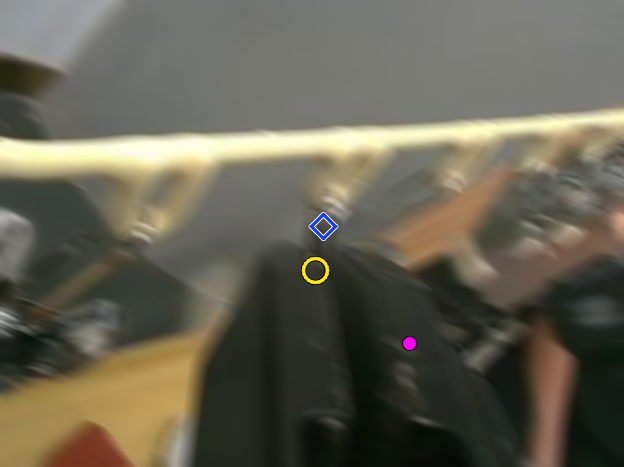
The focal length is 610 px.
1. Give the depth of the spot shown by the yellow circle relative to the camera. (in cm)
8.3
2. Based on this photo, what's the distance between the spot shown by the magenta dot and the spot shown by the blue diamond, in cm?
3.1
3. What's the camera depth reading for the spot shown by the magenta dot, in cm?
7.2
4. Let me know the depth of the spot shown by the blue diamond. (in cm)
9.8
